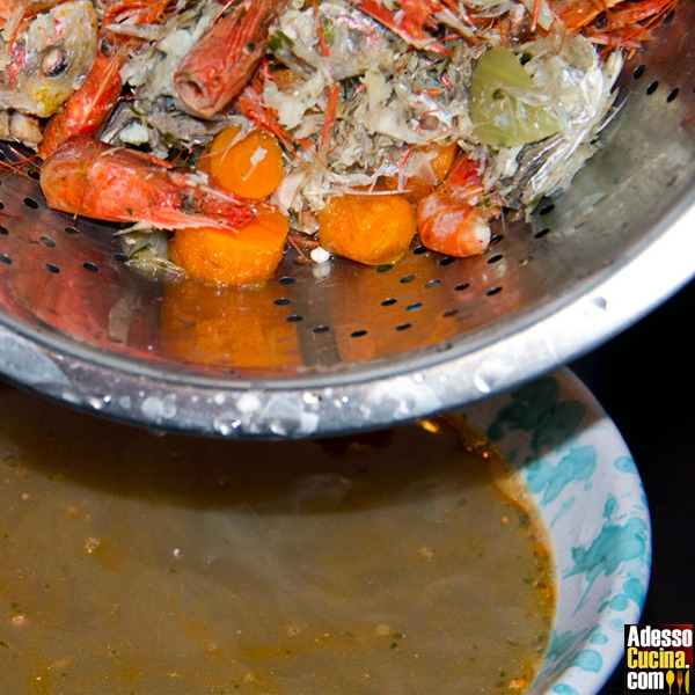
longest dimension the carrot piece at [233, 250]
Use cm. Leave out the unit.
3.0
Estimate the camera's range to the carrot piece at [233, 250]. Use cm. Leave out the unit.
34.9
